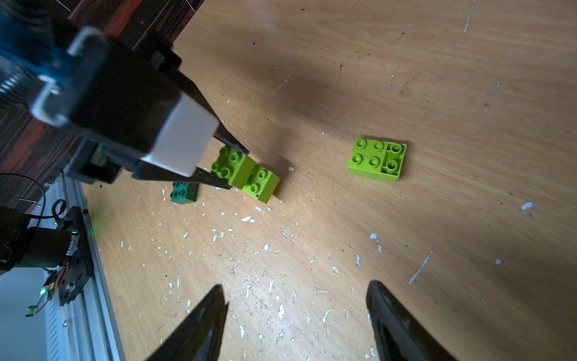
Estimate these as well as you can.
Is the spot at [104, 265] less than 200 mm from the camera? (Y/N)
N
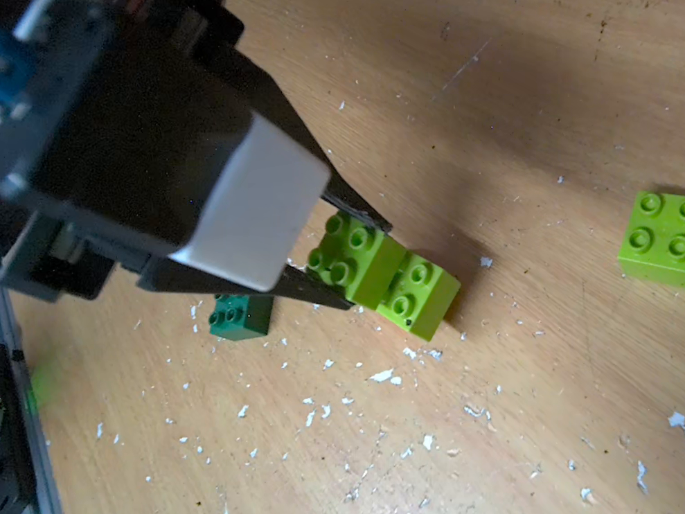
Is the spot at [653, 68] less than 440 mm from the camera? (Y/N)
Y
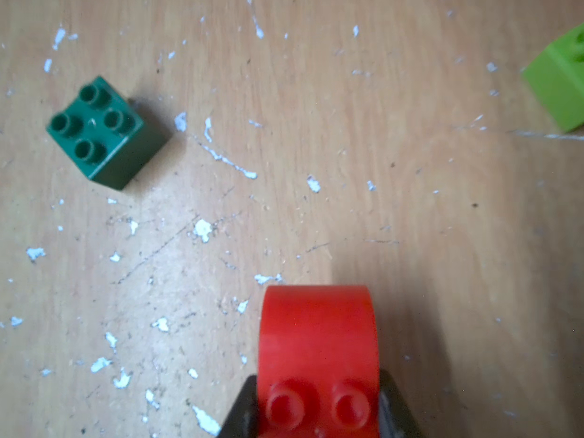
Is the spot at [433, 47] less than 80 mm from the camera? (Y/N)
N
